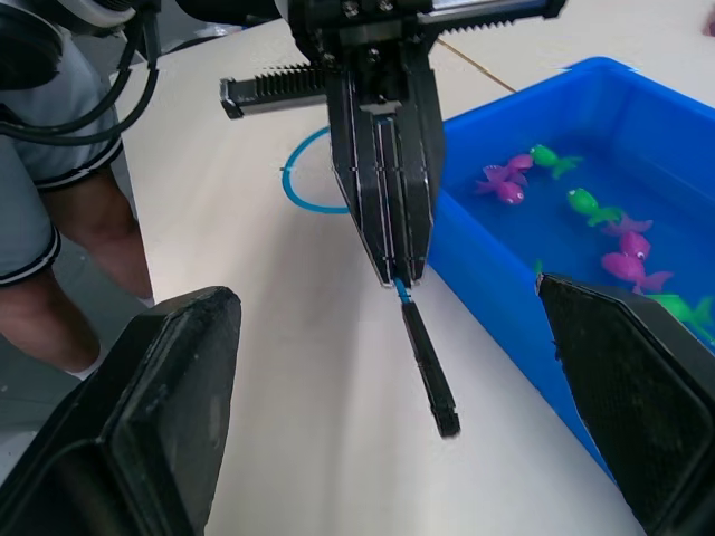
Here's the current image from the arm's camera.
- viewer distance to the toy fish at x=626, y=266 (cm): 25
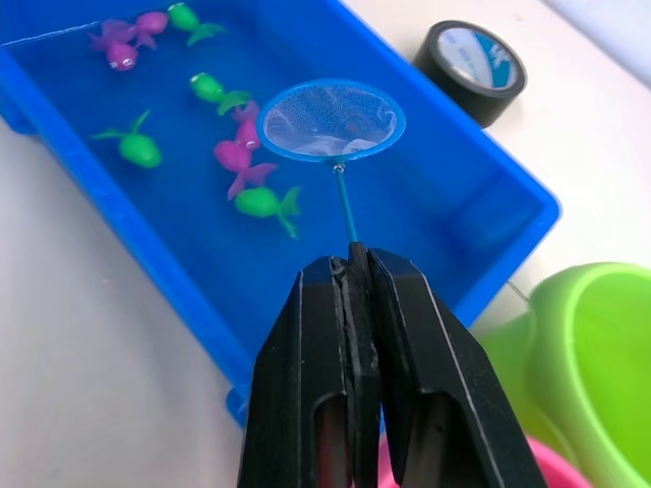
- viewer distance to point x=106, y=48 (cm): 25
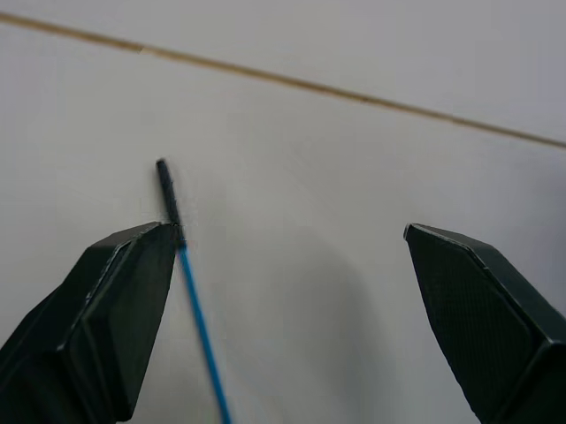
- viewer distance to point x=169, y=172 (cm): 13
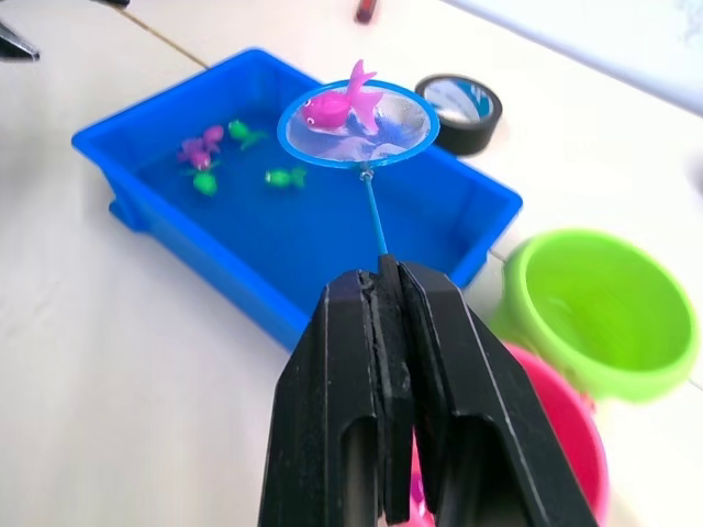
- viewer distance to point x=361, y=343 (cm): 6
